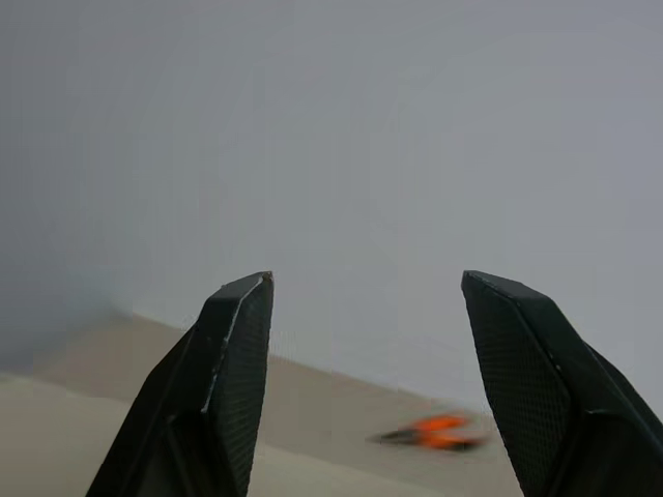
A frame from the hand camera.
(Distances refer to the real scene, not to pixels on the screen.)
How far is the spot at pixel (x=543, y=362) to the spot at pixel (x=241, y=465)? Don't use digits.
five centimetres
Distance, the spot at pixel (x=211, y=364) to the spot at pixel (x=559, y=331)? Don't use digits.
six centimetres
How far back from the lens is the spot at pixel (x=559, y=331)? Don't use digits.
seven centimetres
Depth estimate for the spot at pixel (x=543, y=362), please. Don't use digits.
seven centimetres
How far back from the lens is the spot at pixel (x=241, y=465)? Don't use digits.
seven centimetres
